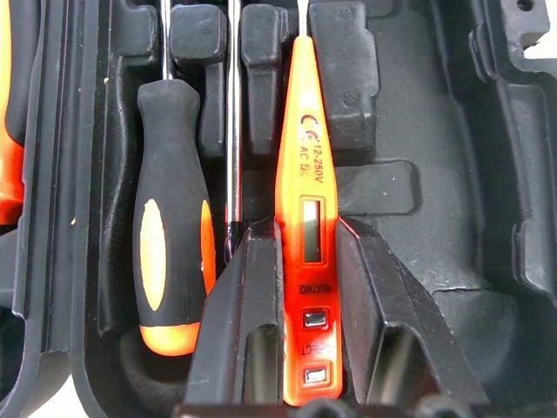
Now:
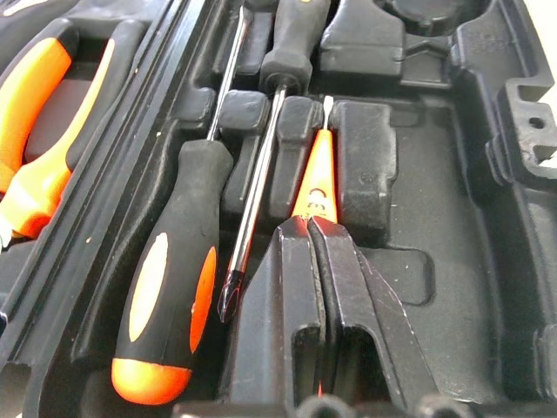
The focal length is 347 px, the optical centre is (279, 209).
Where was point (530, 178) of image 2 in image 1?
[515, 74]
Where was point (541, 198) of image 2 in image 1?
[525, 92]
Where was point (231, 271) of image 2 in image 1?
[229, 223]
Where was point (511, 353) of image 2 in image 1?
[490, 244]
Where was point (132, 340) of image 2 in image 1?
[154, 309]
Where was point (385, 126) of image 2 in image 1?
[361, 31]
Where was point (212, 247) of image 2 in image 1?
[204, 201]
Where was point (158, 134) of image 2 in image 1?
[106, 80]
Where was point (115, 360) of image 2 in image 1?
[143, 328]
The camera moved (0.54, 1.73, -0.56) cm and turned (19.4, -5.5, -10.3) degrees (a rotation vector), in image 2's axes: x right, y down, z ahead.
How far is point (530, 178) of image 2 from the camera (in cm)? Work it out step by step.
Match in image 1: (515, 74)
Lens distortion: small
Corrected for the turn = (515, 74) rotated by (-19.4, 5.5, 10.3) degrees = (564, 239)
Shift in y = 239 − 178 = 61 px
Pixels from centre = 239 − 209 = 30 px
Depth = (focal length × move down − pixels from centre × move ahead) ÷ shift = (347 × 1.73 − 30 × (-0.56)) ÷ 61 = (600.31 − (-16.8)) ÷ 61 = 617.11 ÷ 61 = 10.1 cm
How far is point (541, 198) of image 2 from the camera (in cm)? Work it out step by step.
Match in image 1: (525, 92)
Lens distortion: small
Corrected for the turn = (525, 92) rotated by (-19.4, 5.5, 10.3) degrees = (576, 259)
Shift in y = 259 − 198 = 61 px
Pixels from centre = 259 − 209 = 50 px
Depth = (focal length × move down − pixels from centre × move ahead) ÷ shift = (347 × 1.73 − 50 × (-0.56)) ÷ 61 = (600.31 − (-28)) ÷ 61 = 628.31 ÷ 61 = 10.3 cm
